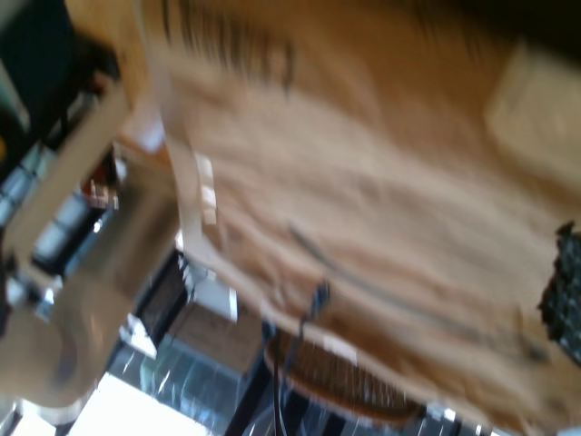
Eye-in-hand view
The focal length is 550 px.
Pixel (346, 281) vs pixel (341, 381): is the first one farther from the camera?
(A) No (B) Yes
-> A
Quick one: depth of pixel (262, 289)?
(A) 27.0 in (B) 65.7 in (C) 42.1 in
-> A
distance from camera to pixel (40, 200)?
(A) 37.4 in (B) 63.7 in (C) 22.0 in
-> C
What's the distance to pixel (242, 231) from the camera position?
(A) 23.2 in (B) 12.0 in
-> A
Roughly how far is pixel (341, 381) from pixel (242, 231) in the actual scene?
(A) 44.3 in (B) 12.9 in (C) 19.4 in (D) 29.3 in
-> A
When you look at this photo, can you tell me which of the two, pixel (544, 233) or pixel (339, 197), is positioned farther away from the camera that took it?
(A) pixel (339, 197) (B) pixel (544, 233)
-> A
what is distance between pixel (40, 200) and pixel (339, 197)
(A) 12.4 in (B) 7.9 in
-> A
